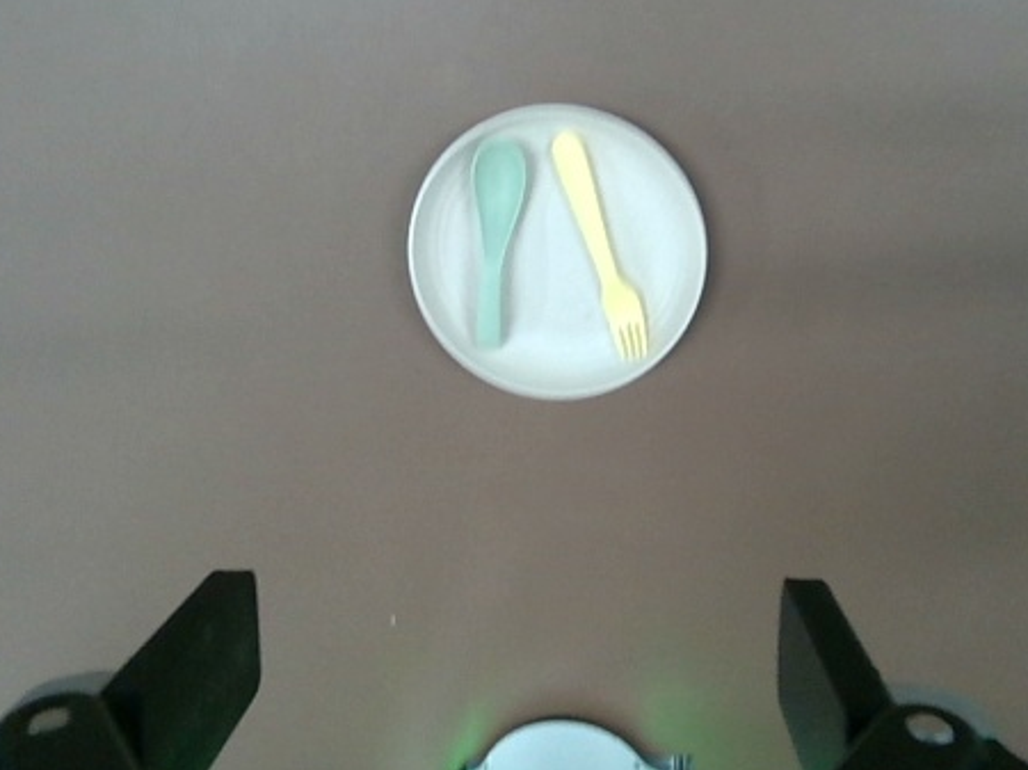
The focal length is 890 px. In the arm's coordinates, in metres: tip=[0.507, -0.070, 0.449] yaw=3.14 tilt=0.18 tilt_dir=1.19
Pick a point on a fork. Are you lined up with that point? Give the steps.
Fork: pixel (597, 247)
Where the gripper would land: (604, 218)
Gap right in the image ≈ -0.005 m
Gap up in the image ≈ -0.020 m
Image right, in the arm's axes = (cos(yaw), sin(yaw)) = (cos(3.14), sin(3.14)) = (-1.000, 0.002)
Image up, in the arm's axes = (-sin(yaw), cos(yaw)) = (-0.002, -1.000)
Move = gap right × image right + gap up × image up = -0.005 × (-1.000, 0.002) + (-0.020) × (-0.002, -1.000) = (0.005, 0.020) m
New position = tip + move = (0.507, -0.070) + (0.005, 0.020) = (0.512, -0.050) m
Distance to move = √(0.005² + 0.020²) = 0.021 m
Lined up (within 0.02 m)? 0.021 ≥ 0.02, so no
